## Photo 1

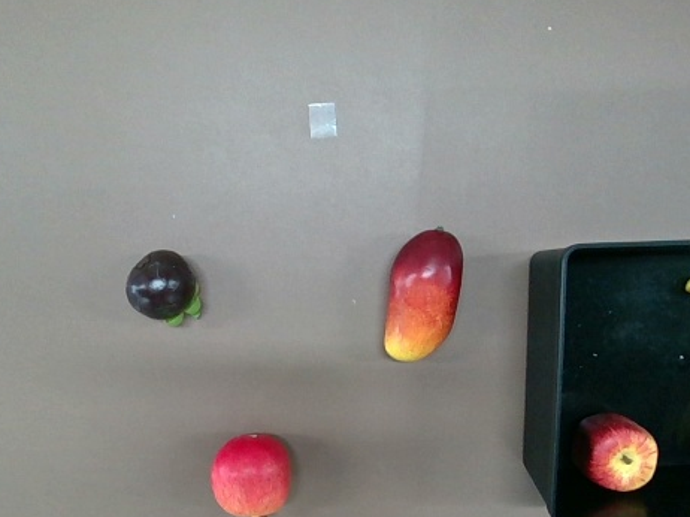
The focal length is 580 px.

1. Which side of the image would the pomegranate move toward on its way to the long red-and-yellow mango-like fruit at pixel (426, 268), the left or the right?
right
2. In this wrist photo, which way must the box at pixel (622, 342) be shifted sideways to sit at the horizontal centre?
left
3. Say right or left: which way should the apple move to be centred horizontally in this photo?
left
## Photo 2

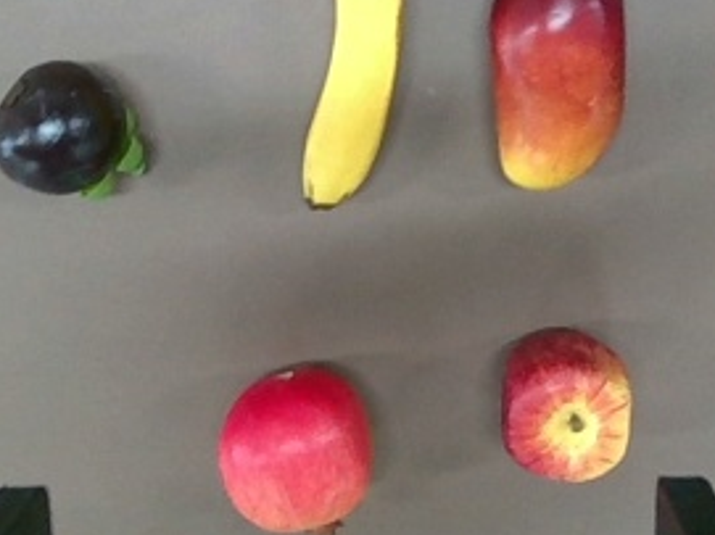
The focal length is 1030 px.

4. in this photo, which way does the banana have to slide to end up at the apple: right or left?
right
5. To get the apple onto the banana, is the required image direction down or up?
up
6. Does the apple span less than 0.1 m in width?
yes
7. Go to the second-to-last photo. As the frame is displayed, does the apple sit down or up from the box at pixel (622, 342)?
down
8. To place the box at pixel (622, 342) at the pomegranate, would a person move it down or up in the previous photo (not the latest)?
down
